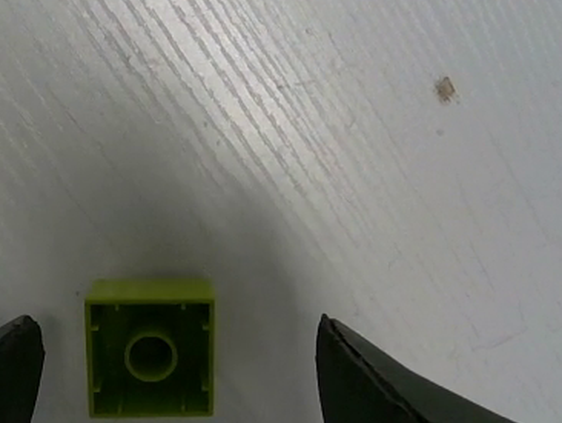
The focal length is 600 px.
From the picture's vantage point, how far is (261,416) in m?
0.175

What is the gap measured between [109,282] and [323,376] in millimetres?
61

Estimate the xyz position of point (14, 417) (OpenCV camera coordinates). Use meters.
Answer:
(-0.058, 0.045, 0.122)

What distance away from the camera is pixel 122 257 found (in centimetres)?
16.0

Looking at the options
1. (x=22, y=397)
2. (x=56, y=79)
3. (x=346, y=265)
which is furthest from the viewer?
(x=346, y=265)

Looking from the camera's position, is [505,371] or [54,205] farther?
[505,371]

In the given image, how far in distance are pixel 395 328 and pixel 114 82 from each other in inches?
4.12

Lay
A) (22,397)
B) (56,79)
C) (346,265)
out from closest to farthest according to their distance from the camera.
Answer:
(22,397) → (56,79) → (346,265)

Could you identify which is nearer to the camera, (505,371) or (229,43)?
(229,43)

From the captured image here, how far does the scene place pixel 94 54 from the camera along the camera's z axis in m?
0.152

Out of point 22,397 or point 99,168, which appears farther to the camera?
point 99,168

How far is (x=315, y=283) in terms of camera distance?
0.172m

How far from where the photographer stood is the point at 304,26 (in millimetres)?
162

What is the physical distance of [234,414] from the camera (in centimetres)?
17.3

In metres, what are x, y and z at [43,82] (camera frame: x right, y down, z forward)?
(-0.061, -0.033, 0.151)

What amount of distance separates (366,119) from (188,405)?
0.089 meters

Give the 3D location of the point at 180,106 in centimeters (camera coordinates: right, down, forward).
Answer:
(-2.7, -2.7, 15.8)

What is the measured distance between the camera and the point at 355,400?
116 mm

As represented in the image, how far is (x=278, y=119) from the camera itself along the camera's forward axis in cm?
16.4

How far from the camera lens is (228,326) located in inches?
6.66

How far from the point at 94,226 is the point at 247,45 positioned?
6.2 cm

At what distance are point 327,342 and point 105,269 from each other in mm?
64

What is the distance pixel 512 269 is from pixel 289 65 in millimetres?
88
